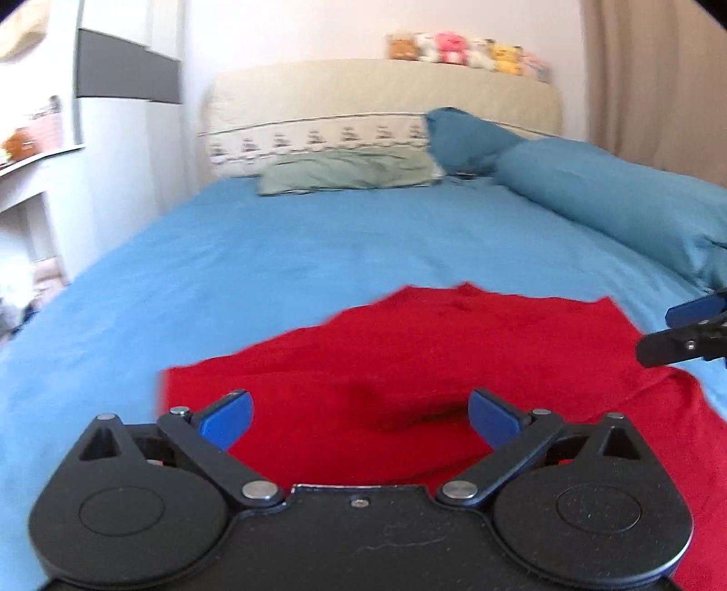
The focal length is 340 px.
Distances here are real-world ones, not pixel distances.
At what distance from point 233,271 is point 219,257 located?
0.078 meters

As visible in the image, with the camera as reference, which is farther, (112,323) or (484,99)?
(484,99)

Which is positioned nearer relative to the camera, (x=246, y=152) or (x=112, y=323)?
(x=112, y=323)

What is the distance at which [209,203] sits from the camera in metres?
0.912

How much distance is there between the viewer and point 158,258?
537mm

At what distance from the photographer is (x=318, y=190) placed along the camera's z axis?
3.481 feet

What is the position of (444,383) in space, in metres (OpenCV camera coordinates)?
(0.066, 0.054, 0.260)

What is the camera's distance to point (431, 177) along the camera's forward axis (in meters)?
1.084

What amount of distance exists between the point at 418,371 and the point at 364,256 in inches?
11.75

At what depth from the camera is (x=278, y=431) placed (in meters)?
0.228

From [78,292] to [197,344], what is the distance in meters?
0.312

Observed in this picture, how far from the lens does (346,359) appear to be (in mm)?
299

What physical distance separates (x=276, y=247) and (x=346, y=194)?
49.1 cm

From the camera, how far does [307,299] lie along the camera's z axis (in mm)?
412

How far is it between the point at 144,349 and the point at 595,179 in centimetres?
95.3

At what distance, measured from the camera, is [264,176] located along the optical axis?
1071 mm

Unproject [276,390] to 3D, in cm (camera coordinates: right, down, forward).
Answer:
(-6.8, 5.9, 25.8)

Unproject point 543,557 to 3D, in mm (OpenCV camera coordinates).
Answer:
(30, 40, 39)

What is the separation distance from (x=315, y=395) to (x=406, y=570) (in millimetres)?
217

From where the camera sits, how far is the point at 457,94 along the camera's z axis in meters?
1.280

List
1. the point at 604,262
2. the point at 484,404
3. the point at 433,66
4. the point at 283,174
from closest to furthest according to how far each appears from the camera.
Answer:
the point at 484,404
the point at 604,262
the point at 283,174
the point at 433,66

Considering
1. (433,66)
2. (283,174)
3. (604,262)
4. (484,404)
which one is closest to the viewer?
(484,404)

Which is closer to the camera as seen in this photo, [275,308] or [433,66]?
[275,308]
